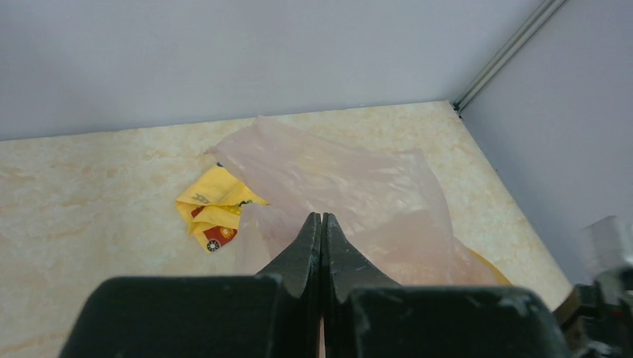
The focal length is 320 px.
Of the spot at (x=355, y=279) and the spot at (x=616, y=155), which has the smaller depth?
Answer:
spot at (x=355, y=279)
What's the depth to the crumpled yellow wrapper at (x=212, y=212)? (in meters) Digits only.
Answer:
0.533
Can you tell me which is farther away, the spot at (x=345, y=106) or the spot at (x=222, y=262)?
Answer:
spot at (x=345, y=106)
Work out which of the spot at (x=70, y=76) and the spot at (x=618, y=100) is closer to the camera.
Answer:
spot at (x=70, y=76)
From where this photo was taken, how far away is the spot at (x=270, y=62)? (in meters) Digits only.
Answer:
0.590
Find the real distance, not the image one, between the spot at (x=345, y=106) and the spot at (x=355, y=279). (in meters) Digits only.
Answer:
0.739
